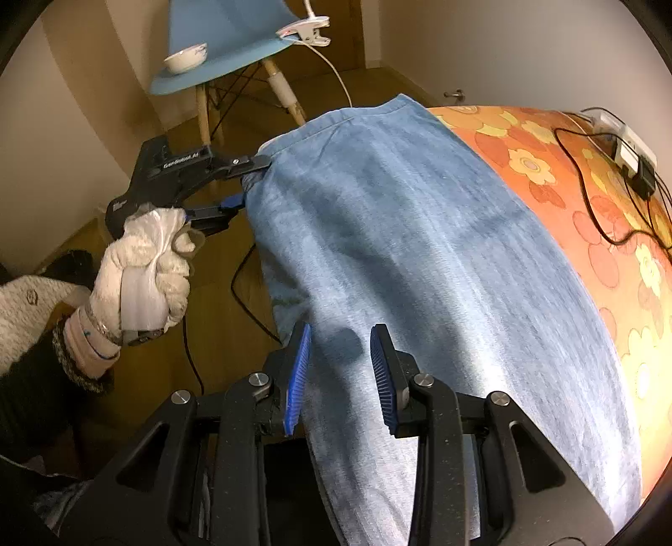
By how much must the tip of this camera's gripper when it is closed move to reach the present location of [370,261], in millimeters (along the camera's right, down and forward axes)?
(19, -39, 25)

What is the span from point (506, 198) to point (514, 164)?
67 millimetres

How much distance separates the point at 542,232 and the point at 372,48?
1.51 m

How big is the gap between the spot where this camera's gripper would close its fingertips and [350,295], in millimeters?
28

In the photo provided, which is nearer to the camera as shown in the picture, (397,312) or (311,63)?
(397,312)

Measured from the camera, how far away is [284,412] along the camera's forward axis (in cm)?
6.4

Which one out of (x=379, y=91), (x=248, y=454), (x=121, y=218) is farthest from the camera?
(x=379, y=91)

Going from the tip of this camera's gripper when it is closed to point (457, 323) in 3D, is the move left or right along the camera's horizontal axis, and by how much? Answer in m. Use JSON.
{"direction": "right", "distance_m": 0.062}

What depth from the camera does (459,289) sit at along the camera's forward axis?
0.13 metres

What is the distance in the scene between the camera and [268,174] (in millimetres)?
220

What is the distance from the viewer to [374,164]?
7.51 inches

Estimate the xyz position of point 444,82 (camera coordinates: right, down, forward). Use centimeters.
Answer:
(39.7, -67.3, 71.4)

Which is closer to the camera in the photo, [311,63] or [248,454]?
[248,454]

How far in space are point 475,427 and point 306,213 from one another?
0.17m

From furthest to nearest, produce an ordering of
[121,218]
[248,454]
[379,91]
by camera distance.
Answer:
[379,91] > [121,218] > [248,454]

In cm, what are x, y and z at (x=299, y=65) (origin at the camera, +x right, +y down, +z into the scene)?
(-20.7, -110.8, 110.4)

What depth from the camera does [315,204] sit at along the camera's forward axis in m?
0.19

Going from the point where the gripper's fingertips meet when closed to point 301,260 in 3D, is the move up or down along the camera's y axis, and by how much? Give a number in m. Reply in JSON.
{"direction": "up", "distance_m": 0.039}

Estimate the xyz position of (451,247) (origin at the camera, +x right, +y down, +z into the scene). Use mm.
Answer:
(72, -11, 151)

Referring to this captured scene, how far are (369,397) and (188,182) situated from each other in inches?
8.53

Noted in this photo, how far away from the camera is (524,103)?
41.3cm

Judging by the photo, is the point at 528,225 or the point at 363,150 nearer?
the point at 528,225

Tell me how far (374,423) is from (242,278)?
59.1 cm

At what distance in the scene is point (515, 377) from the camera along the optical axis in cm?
11.1

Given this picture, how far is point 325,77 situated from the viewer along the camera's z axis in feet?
3.94

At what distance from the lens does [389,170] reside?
18.4cm

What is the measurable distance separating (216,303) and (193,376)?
0.670 feet
